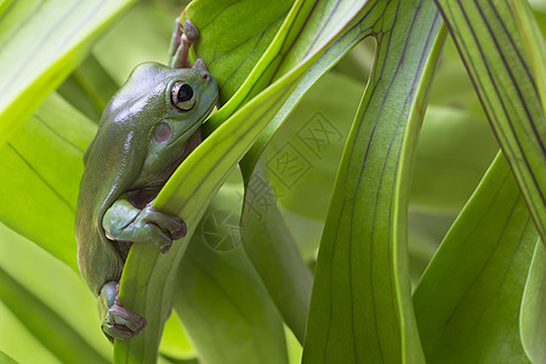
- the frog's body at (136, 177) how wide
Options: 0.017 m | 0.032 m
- 0.032 m
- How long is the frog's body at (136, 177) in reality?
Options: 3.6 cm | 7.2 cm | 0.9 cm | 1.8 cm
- 7.2 cm
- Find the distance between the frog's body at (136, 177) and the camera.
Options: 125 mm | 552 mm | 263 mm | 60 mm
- 263 mm
